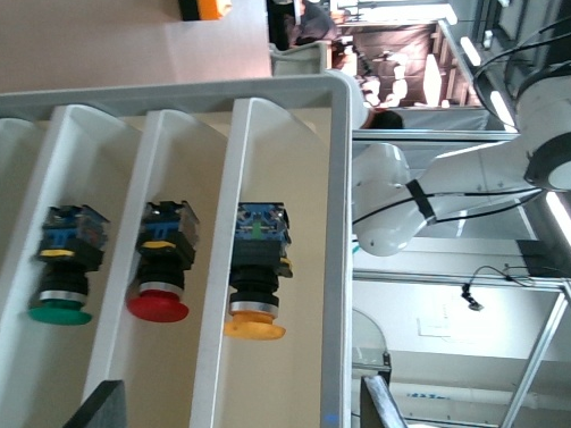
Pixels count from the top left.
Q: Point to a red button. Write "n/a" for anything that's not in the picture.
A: (162, 267)
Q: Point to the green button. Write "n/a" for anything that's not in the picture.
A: (66, 267)
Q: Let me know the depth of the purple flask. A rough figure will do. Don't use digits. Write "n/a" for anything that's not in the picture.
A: n/a
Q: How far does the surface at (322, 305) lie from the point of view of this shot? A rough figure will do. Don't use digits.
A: two hundred twenty-eight millimetres
